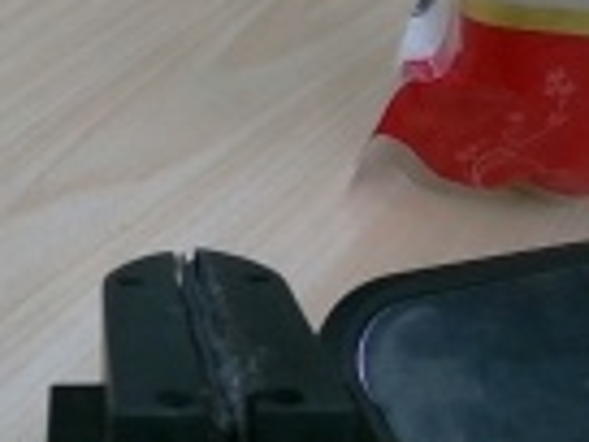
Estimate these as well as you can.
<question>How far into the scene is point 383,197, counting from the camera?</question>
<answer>267 mm</answer>
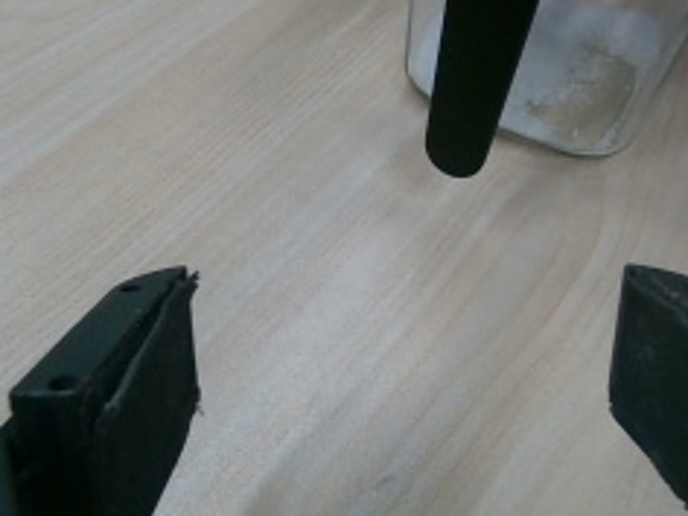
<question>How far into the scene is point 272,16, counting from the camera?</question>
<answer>224 mm</answer>
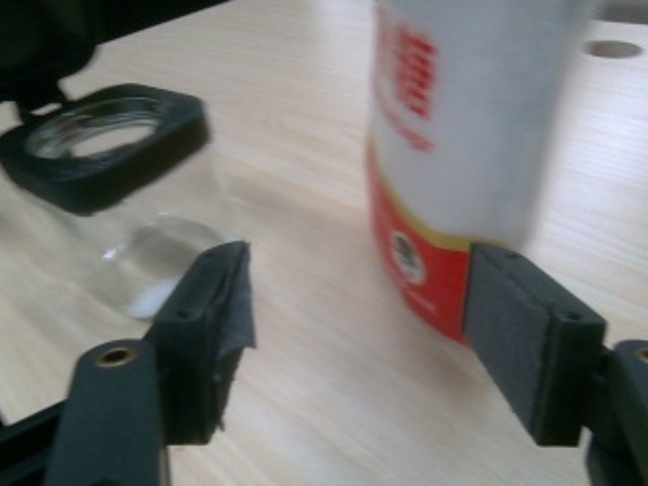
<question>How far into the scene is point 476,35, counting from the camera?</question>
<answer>103 mm</answer>
